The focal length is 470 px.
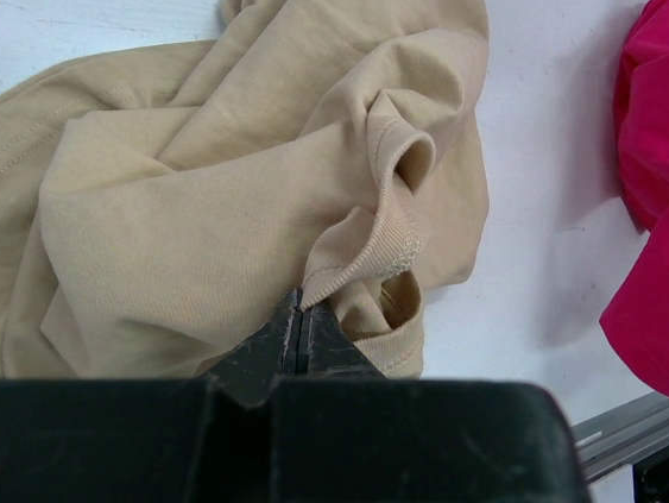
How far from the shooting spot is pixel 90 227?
16.3 centimetres

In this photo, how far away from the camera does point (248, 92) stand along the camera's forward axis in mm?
209

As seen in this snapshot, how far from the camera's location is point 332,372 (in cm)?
8.4

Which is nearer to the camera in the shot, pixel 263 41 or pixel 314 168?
pixel 314 168

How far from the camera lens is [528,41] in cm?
37.0

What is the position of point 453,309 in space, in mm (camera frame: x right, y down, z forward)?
(81, 40, 320)

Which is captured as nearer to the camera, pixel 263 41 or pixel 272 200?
pixel 272 200

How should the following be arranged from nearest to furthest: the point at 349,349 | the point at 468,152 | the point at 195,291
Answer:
the point at 349,349, the point at 195,291, the point at 468,152

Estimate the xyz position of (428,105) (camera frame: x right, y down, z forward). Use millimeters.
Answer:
(38, -59, 190)

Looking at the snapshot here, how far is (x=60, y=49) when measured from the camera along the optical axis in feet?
0.709

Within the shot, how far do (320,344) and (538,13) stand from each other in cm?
38.9

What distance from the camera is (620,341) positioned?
12.27 inches

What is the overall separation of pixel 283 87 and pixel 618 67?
13.88 inches

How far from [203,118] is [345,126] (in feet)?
0.237

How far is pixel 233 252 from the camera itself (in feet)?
0.532

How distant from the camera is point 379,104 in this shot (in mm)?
177

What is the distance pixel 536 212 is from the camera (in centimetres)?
36.4

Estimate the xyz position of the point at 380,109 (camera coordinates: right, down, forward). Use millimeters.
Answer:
(17, -53, 174)

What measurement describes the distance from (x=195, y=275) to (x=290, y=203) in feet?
0.136

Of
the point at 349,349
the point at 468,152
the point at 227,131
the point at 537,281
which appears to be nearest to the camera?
the point at 349,349

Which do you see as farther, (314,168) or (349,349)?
(314,168)

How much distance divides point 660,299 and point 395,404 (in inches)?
13.24

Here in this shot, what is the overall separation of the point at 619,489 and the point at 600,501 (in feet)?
0.085
